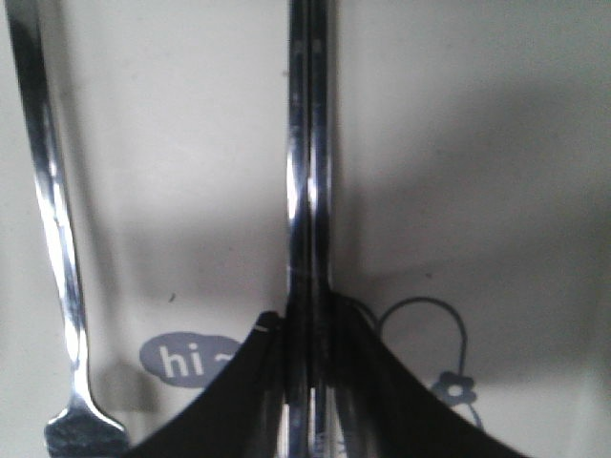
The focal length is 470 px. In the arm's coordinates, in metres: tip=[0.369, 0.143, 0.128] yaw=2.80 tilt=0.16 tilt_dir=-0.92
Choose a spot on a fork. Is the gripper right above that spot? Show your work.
Fork: at (81, 433)
Going straight down, the gripper lands at: (317, 336)
Gap right in the image ~ -0.061 m
Gap up in the image ~ -0.024 m
Image right, in the arm's axes = (cos(yaw), sin(yaw)) = (cos(2.80), sin(2.80)) = (-0.942, 0.335)
Image up, in the arm's axes = (-sin(yaw), cos(yaw)) = (-0.335, -0.942)
Move = gap right * image right + gap up * image up = -0.061 * (-0.942, 0.335) + (-0.024) * (-0.335, -0.942) = (0.066, 0.002) m
New position = tip + move = (0.369, 0.143) + (0.066, 0.002) = (0.435, 0.145) m
Length of the move = sqrt(0.066**2 + 0.002**2) = 0.066 m
Lined up (within 0.02 m)? 0.066 >= 0.02, so no
